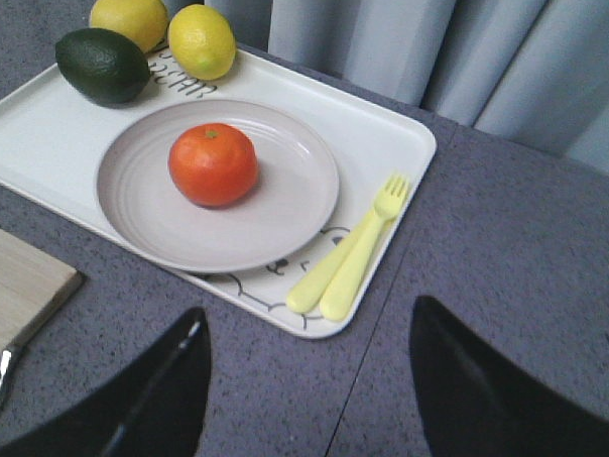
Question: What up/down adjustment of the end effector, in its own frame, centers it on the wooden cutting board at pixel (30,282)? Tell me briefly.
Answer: It's 102 mm down in the gripper's frame.

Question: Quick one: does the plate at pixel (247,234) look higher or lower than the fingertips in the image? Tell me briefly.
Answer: In the image, the plate at pixel (247,234) appears higher than the fingertips.

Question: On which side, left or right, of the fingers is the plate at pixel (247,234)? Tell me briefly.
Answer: left

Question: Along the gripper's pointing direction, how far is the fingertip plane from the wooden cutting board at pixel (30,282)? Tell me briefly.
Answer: 209 mm more.

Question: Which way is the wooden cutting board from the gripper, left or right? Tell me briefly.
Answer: From what I can see, left.

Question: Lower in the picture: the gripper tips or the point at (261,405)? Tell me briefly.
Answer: The point at (261,405) is lower in the picture.

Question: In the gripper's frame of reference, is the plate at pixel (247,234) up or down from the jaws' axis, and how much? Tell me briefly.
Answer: It's 94 mm down in the gripper's frame.

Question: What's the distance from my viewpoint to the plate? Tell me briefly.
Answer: Roughly 403 mm.

